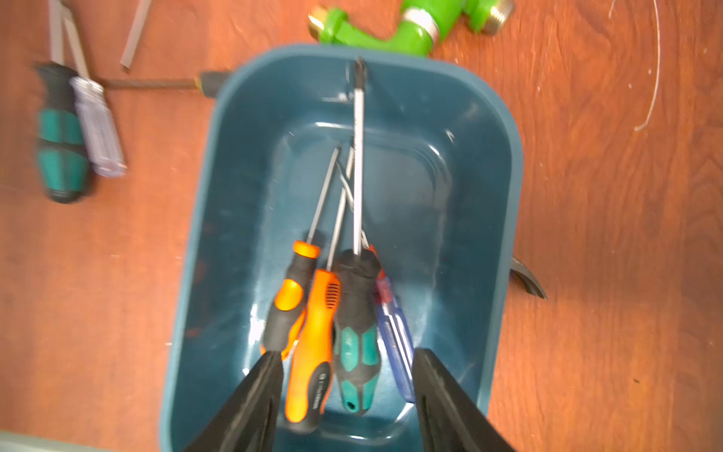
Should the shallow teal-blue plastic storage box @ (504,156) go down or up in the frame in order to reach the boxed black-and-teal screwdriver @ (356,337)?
Down.

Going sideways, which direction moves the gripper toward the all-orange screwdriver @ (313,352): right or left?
Left.

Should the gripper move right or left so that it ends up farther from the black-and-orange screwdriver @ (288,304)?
Right.

